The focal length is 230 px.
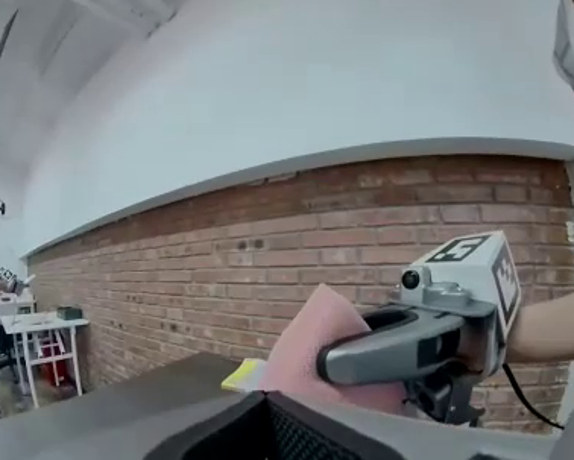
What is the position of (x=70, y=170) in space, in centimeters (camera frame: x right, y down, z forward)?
(-182.3, -61.4, 150.6)

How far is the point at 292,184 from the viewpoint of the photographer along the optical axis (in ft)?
2.723

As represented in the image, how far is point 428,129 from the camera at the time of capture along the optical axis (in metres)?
0.543

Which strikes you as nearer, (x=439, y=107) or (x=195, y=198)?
(x=439, y=107)

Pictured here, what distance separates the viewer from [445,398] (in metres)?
0.129

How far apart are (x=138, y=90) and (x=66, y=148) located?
138.5 centimetres

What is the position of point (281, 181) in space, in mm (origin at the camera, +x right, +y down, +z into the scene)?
(-18, -178, 847)

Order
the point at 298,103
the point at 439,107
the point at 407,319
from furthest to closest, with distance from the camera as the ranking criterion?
the point at 298,103, the point at 439,107, the point at 407,319

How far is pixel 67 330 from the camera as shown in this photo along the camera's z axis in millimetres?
1209

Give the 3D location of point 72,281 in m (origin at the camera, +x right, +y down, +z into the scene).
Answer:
(-1.926, 0.376, 1.511)

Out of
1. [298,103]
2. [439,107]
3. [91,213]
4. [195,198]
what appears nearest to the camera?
[439,107]

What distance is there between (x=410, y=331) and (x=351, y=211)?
2.071ft

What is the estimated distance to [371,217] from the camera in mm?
709

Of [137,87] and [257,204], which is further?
[137,87]

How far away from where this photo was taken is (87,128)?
1485 millimetres

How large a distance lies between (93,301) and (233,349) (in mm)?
1328

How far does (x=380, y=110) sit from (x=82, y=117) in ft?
8.053

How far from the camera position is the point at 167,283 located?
0.994 metres

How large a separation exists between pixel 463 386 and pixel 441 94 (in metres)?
0.702

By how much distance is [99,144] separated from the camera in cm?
128.7

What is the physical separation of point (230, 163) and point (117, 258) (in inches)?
41.11

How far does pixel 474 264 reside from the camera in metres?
0.149
